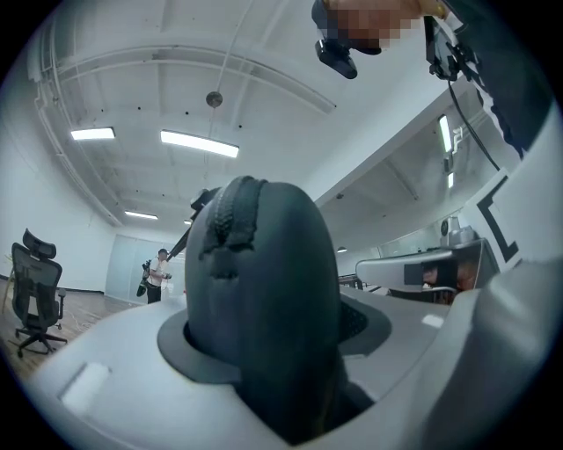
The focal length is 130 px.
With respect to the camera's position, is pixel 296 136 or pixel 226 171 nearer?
pixel 296 136

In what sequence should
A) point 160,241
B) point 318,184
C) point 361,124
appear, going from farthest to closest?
point 160,241, point 318,184, point 361,124

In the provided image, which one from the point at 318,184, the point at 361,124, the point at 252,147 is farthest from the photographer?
the point at 252,147

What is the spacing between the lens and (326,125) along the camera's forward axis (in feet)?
6.408

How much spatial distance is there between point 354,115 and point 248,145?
2.104 meters

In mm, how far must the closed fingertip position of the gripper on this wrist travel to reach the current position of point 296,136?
3041

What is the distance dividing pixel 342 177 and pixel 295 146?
5.331 ft

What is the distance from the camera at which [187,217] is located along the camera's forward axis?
490.9cm

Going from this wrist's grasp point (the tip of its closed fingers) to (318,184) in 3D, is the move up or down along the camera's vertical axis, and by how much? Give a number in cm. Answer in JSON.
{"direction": "up", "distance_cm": 66.0}

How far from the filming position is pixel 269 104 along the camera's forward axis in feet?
6.086

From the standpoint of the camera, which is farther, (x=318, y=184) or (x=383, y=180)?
(x=383, y=180)

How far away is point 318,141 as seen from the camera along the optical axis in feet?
6.986

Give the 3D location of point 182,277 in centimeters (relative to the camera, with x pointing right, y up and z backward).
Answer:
(-342.2, -198.0, -394.5)

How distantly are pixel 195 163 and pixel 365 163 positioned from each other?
357.6cm

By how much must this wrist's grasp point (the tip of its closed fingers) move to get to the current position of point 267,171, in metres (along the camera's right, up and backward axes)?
(-0.285, 1.396, -3.280)

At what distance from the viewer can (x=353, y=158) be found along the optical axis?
147.6 cm

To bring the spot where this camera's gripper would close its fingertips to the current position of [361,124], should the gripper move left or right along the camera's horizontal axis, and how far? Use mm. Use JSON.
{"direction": "right", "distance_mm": 1097}

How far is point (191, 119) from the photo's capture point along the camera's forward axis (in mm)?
1882

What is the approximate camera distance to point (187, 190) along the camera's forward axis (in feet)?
12.262

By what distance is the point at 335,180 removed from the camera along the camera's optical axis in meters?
1.705

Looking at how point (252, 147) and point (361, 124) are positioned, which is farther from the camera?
point (252, 147)

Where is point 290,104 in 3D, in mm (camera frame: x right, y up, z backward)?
(218, 2071, -1862)

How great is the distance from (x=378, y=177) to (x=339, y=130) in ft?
8.233

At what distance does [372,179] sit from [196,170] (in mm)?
4960

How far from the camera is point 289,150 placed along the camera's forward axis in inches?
111.03

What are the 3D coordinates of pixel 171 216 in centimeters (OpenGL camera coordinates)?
(-428.9, 22.1, -447.2)

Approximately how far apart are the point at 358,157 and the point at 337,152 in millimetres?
416
